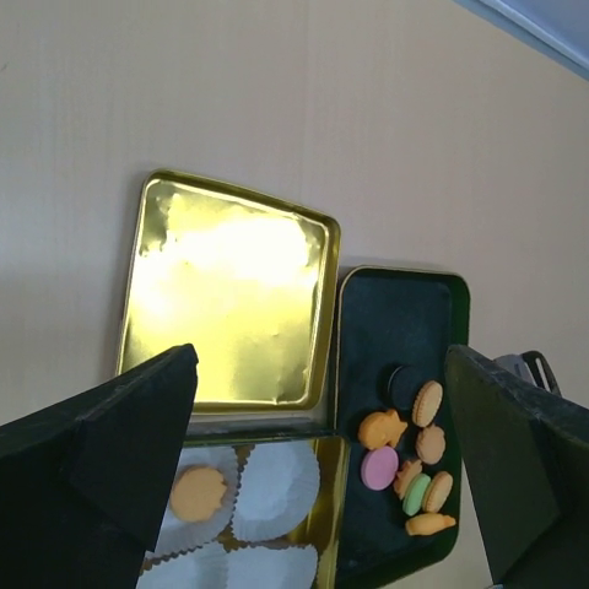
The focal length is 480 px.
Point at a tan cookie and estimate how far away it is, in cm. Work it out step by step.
Position in the image: (430, 395)
Opposite edges: (416, 425), (437, 382)
Size in the image = √((437 − 416)² + (425 − 382)²) = 48 px
True size ≈ 5.0 cm
Depth = focal length × true size / size in the image = 480 × 5.0 / 48 = 50.0 cm
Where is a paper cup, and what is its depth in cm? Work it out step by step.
Position in the image: (280, 477)
Opposite edges: (275, 443), (275, 538)
Size in the image = 538 − 443 = 95 px
True size ≈ 7.9 cm
Depth = focal length × true size / size in the image = 480 × 7.9 / 95 = 39.9 cm
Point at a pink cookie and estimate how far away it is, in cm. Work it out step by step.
Position in the image: (381, 463)
Opposite edges: (372, 489), (386, 446)
Size in the image = √((386 − 372)² + (489 − 446)²) = 45 px
True size ≈ 4.4 cm
Depth = focal length × true size / size in the image = 480 × 4.4 / 45 = 46.9 cm
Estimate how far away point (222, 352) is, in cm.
38.4
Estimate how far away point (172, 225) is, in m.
0.36
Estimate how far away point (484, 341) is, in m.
0.58
